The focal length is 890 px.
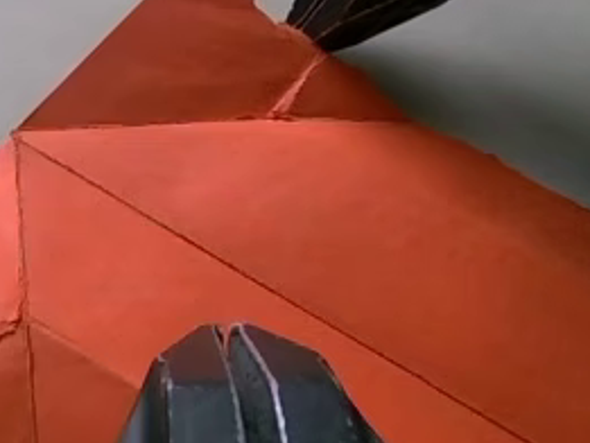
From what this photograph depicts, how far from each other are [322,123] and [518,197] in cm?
5.0

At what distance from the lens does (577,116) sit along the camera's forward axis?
0.251 metres

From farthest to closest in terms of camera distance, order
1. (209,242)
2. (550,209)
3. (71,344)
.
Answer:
(550,209) → (209,242) → (71,344)

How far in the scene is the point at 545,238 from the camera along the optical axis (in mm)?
216

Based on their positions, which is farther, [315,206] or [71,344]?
[315,206]

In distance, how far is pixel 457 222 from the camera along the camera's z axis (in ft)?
0.696

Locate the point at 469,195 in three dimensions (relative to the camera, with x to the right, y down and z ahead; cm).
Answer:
(4.0, -0.6, 22.0)

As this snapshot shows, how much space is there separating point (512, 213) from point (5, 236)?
0.117 m

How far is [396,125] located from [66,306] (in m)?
0.100

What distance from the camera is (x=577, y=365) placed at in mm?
192

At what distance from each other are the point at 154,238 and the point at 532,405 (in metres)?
0.084

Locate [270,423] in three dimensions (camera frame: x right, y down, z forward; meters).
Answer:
(-0.002, 0.016, 0.071)

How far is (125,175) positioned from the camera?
205 mm

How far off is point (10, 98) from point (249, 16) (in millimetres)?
68

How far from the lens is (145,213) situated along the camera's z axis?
198mm

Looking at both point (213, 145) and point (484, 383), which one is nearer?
point (484, 383)

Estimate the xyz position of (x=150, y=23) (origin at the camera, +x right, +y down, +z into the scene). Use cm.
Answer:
(-3.8, -5.2, 23.7)

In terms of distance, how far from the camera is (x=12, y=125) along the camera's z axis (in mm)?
210

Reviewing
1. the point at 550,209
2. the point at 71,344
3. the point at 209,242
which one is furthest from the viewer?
the point at 550,209

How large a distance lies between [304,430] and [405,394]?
0.367 feet

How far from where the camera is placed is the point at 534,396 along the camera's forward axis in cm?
18.5

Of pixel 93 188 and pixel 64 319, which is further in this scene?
pixel 93 188

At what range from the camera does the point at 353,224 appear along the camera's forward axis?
20.4cm
